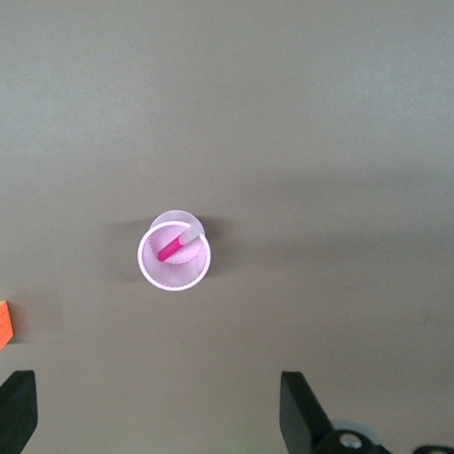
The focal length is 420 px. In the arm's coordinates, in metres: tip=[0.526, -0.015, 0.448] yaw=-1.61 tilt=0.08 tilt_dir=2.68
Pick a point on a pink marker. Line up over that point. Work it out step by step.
Pink marker: pixel (193, 233)
Where the gripper would land: (187, 243)
Offset right in the image: about 0.008 m
Offset up in the image: about 0.014 m
Image right, in the arm's axes = (cos(yaw), sin(yaw)) = (cos(-1.61), sin(-1.61)) = (-0.039, -0.999)
Image up, in the arm's axes = (-sin(yaw), cos(yaw)) = (0.999, -0.039)
Move = offset right * image right + offset up * image up = 0.008 * (-0.039, -0.999) + 0.014 * (0.999, -0.039) = (0.014, -0.009) m
New position = tip + move = (0.526, -0.015) + (0.014, -0.009) = (0.540, -0.024) m
Distance to move = sqrt(0.014^2 + (-0.009)^2) = 0.017 m
Lined up before the move (within 0.02 m)? 0.017 < 0.02, so yes
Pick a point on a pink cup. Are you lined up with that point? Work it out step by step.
Pink cup: pixel (176, 274)
Where the gripper would land: (187, 243)
Offset right in the image: about -0.018 m
Offset up in the image: about -0.052 m
Image right, in the arm's axes = (cos(yaw), sin(yaw)) = (cos(-1.61), sin(-1.61)) = (-0.039, -0.999)
Image up, in the arm's axes = (-sin(yaw), cos(yaw)) = (0.999, -0.039)
Move = offset right * image right + offset up * image up = -0.018 * (-0.039, -0.999) + (-0.052) * (0.999, -0.039) = (-0.051, 0.020) m
New position = tip + move = (0.526, -0.015) + (-0.051, 0.020) = (0.475, 0.005) m
Distance to move = sqrt((-0.051)^2 + 0.020^2) = 0.055 m
Lined up (within 0.02 m)? 0.055 >= 0.02, so no
